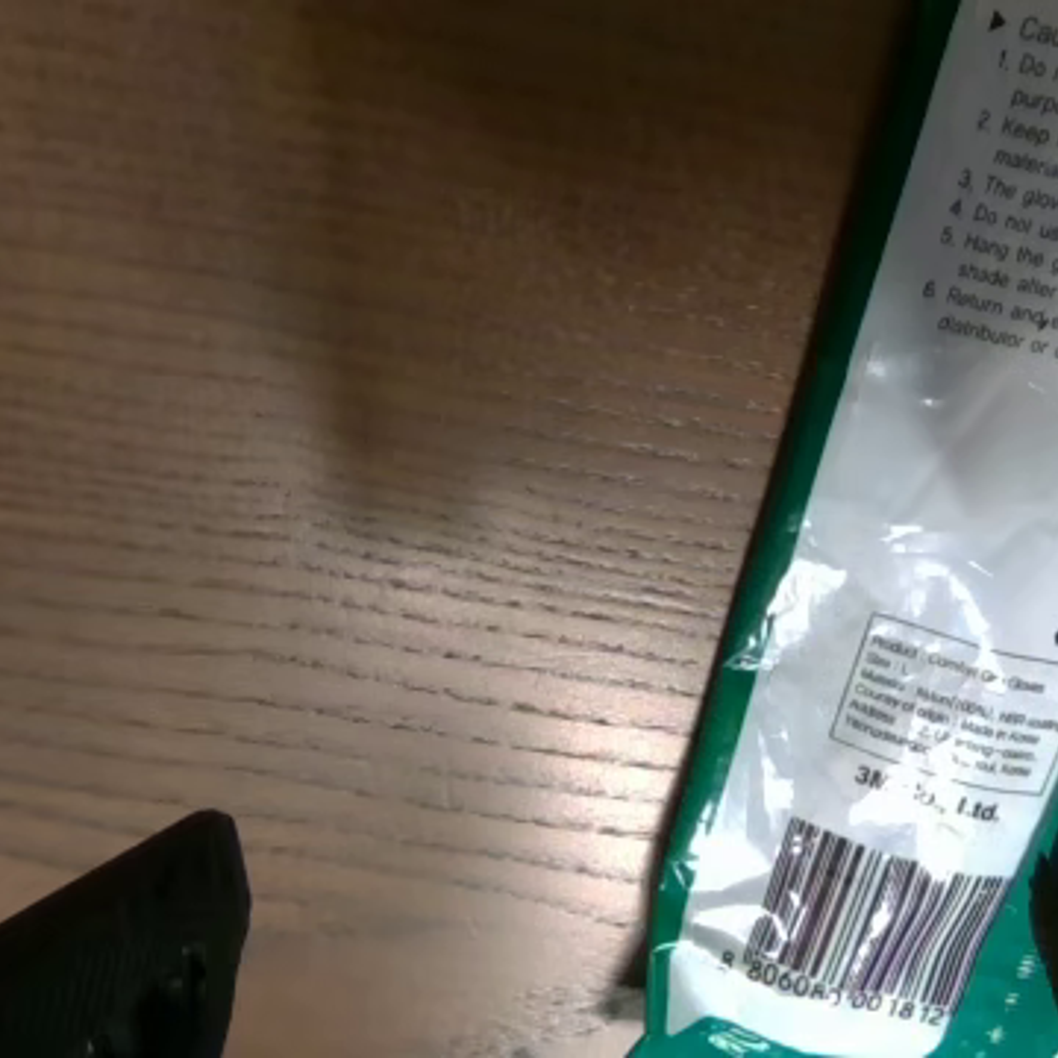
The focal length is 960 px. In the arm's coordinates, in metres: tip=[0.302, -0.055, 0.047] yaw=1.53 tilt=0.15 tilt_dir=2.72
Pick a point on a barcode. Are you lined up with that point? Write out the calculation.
Barcode: at (874, 927)
Spot straight below the gripper: (610, 630)
Gap right in the image ~ 0.043 m
Gap up in the image ~ -0.045 m
Image right, in the arm's axes = (cos(yaw), sin(yaw)) = (cos(1.53), sin(1.53)) = (0.041, 0.999)
Image up, in the arm's axes = (-sin(yaw), cos(yaw)) = (-0.999, 0.041)
Move = gap right * image right + gap up * image up = 0.043 * (0.041, 0.999) + (-0.045) * (-0.999, 0.041) = (0.047, 0.041) m
Target = tip + move = (0.302, -0.055) + (0.047, 0.041) = (0.349, -0.014) m
Length of the move = sqrt(0.047**2 + 0.041**2) = 0.062 m
Lined up (within 0.02 m)? 0.062 >= 0.02, so no
